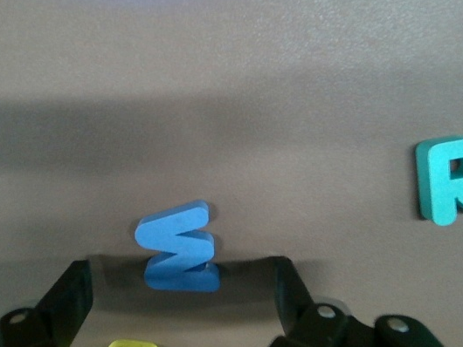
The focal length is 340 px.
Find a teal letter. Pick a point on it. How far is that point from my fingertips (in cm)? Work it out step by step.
Where the fingertips would meet: at (183, 266), depth ~ 16.4 cm
Teal letter: at (446, 189), depth ~ 12.9 cm
Ahead = object depth - fingertip depth = 12.9 - 16.4 = -3.5 cm
Right of the fingertips ~ 10.4 cm
Down from the fingertips ~ -4.2 cm
Total distance = sqrt(ahead**2 + right**2 + down**2) = sqrt((-3.5)**2 + 10.4**2 + (-4.2)**2) = 11.7 cm
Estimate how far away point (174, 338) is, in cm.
15.7
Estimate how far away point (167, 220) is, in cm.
13.7
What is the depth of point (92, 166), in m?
0.14
